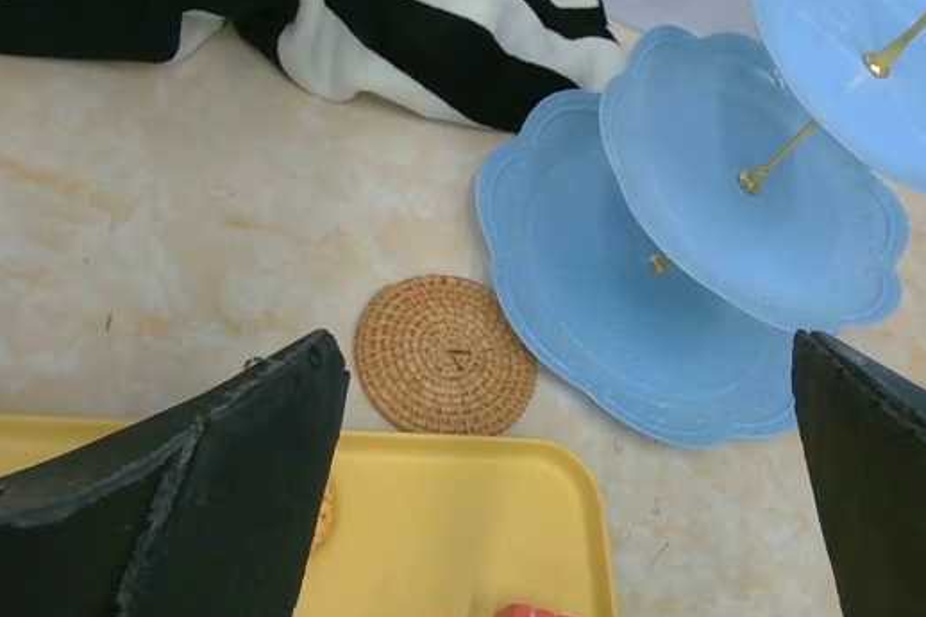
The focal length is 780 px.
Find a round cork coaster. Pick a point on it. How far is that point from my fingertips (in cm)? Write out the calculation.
Where the fingertips would meet: pixel (566, 351), depth ~ 14.9 cm
Round cork coaster: pixel (446, 365), depth ~ 40.8 cm
Forward = object depth - fingertip depth = 40.8 - 14.9 = 25.9 cm
Right of the fingertips ~ -6.4 cm
Down from the fingertips ~ 4.1 cm
Total distance = sqrt(forward**2 + right**2 + down**2) = sqrt(25.9**2 + (-6.4)**2 + 4.1**2) = 27.0 cm
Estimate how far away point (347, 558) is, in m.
0.339
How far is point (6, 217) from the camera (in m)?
0.356
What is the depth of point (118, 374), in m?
0.343
